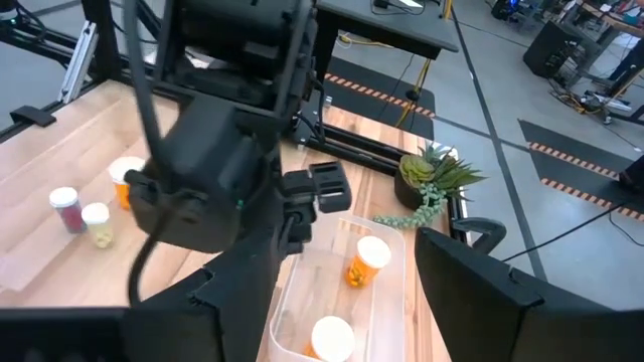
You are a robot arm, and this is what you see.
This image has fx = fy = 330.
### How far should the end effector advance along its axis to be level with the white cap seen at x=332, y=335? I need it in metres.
About 0.165 metres.

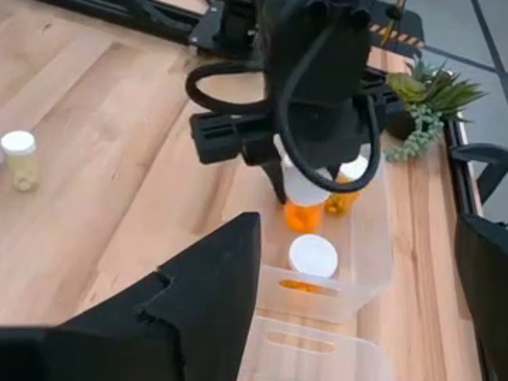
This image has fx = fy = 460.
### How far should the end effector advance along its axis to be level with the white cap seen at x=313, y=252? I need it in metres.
About 0.265 metres.

